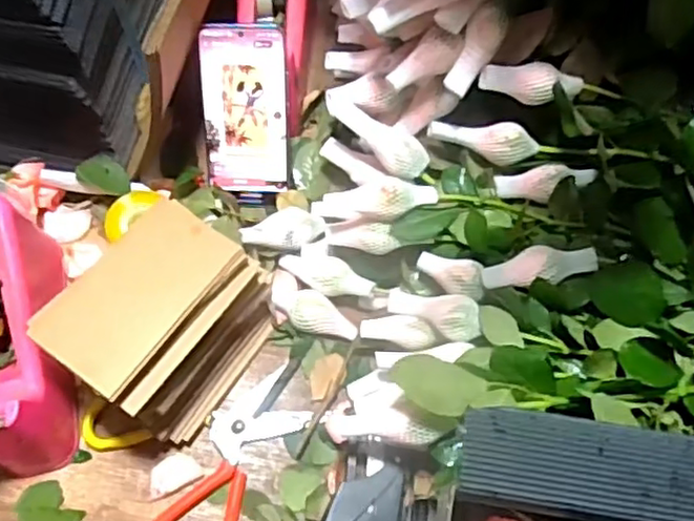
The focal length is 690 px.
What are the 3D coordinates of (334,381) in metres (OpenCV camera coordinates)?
(-0.011, 0.100, 0.571)

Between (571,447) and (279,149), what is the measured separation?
352 millimetres

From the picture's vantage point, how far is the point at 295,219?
1.965ft

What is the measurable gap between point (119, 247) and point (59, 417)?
5.58 inches

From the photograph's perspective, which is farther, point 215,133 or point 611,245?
point 215,133

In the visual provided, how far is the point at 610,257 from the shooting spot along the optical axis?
21.34 inches

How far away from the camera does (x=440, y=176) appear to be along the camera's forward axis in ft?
1.85

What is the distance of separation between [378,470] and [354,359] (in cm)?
9.2

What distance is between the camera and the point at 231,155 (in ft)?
2.01

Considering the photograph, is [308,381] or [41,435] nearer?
[41,435]

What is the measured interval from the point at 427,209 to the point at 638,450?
0.777 ft

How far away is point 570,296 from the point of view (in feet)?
1.66

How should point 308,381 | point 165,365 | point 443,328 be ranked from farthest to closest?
point 308,381
point 443,328
point 165,365

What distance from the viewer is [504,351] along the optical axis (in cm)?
50.3

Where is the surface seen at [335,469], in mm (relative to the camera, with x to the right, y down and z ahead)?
(-9, 164, 541)

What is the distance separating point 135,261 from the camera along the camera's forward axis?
497 millimetres

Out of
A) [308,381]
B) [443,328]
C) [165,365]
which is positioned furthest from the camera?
[308,381]

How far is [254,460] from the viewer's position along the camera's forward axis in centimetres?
54.7

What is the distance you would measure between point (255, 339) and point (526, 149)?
26.6 centimetres

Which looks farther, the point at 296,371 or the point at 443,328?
the point at 296,371

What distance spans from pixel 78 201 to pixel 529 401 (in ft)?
1.43

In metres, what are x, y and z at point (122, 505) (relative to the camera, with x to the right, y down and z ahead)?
(-0.177, 0.193, 0.530)

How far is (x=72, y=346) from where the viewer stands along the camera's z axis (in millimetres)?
454
